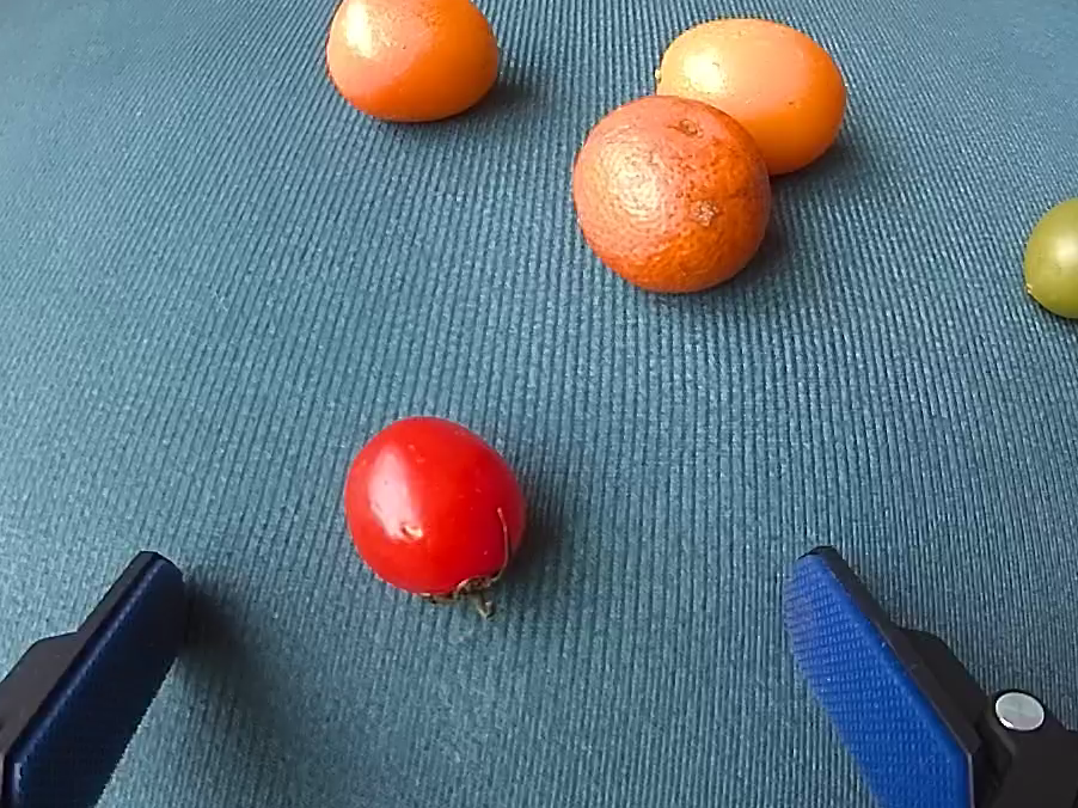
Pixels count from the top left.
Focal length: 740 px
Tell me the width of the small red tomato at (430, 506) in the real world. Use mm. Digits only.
27
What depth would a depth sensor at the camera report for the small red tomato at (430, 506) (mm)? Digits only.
101
